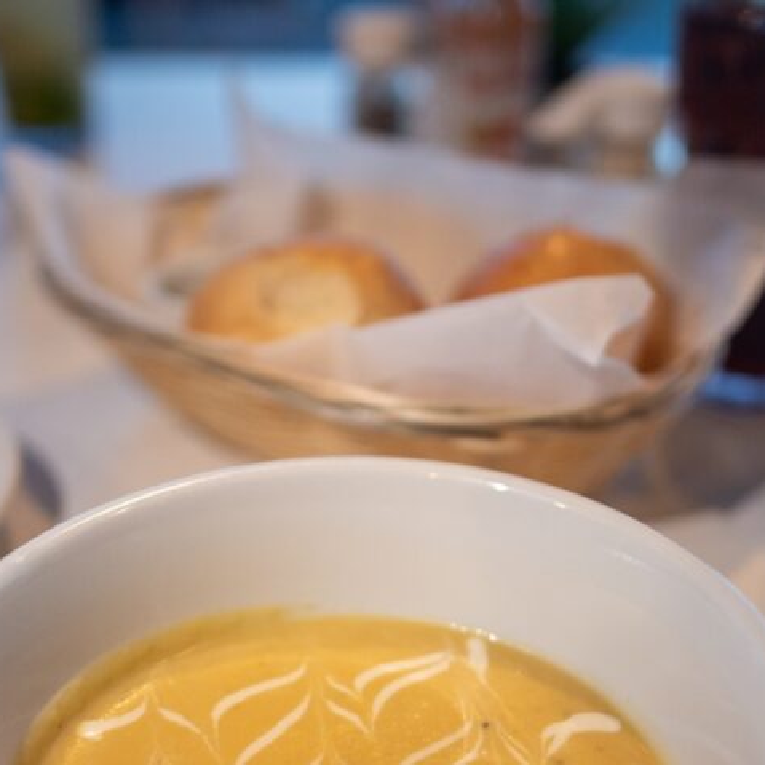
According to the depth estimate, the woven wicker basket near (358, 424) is 50 cm from the camera.
